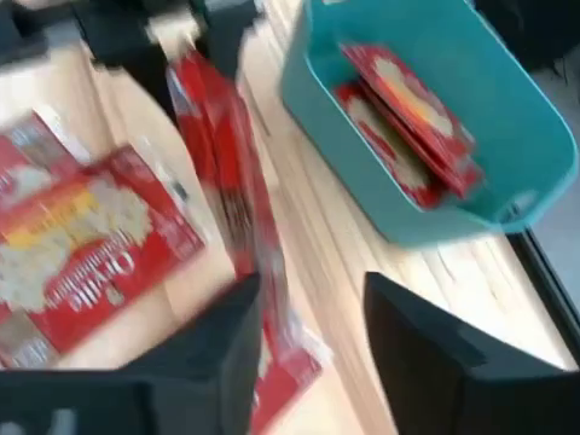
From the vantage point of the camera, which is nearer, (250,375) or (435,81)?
(250,375)

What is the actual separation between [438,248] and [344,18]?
0.893 ft

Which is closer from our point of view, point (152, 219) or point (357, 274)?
point (152, 219)

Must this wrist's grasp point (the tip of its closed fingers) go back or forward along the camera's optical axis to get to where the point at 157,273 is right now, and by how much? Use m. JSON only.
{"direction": "forward", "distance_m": 0.197}

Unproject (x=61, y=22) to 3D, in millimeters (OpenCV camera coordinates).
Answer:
(-101, -86, 170)

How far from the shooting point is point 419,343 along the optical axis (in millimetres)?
73

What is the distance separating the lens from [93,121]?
0.339 m

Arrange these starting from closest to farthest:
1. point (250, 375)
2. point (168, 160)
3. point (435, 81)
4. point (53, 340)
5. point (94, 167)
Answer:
point (250, 375) → point (53, 340) → point (94, 167) → point (168, 160) → point (435, 81)

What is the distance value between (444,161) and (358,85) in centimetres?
12.1

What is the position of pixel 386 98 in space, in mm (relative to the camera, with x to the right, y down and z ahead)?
(93, -116, 385)

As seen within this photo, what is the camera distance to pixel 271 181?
1.254 ft

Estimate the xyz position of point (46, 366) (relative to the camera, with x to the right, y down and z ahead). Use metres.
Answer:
(-0.167, 0.102, 0.264)

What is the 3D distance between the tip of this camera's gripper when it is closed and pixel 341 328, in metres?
0.262

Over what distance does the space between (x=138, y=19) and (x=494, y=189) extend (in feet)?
1.277

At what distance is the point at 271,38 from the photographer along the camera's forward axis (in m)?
0.447

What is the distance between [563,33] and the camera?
1.925 m

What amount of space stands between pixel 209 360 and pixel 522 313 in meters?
0.473

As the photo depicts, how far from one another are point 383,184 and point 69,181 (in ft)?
0.841

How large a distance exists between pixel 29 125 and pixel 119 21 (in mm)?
189

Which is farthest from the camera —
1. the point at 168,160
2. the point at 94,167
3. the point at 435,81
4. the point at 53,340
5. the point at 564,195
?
the point at 564,195

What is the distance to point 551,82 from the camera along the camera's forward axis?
2.201 metres

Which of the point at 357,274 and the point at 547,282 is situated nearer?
the point at 357,274

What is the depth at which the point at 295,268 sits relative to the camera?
1.179 feet

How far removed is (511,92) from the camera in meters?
0.398

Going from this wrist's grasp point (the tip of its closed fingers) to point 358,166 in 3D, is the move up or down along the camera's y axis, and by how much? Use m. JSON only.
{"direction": "up", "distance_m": 0.066}

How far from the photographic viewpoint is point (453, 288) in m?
0.417

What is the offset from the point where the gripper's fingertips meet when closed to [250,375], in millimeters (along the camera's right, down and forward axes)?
(-16, 15, -25)
